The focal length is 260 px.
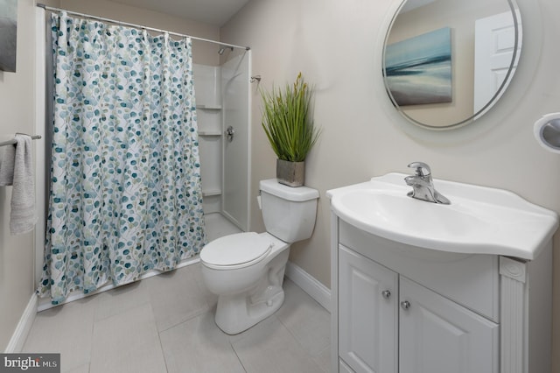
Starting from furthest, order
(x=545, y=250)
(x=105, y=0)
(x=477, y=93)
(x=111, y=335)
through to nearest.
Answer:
(x=105, y=0), (x=111, y=335), (x=477, y=93), (x=545, y=250)

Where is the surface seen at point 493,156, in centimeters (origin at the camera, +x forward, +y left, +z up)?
(93, -78, 11)

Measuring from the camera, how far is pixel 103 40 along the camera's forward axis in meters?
1.76

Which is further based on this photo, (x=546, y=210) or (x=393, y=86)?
(x=393, y=86)

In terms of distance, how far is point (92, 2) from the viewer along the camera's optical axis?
2369mm

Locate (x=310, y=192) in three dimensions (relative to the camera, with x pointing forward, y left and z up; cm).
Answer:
(167, -20, -4)

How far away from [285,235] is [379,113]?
0.92 meters

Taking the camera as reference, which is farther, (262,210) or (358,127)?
(262,210)

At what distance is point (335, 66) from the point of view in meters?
1.51

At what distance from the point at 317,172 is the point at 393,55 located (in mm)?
782

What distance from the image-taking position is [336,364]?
1.13m

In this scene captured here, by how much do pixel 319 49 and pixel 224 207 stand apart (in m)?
2.18

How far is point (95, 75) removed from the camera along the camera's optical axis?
1711mm

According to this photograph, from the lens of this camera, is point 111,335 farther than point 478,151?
Yes

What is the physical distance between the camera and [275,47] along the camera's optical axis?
205 centimetres

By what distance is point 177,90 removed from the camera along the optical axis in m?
2.04

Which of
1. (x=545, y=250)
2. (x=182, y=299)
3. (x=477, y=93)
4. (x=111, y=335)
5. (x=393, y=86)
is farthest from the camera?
(x=182, y=299)

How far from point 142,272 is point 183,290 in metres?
0.38

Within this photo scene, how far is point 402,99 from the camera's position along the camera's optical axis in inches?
46.7

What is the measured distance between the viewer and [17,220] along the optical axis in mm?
1094

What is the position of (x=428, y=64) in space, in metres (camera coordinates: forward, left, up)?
(1.10, -0.63, 0.52)

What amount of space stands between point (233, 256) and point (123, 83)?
1465mm

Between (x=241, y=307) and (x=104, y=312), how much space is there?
0.91 metres
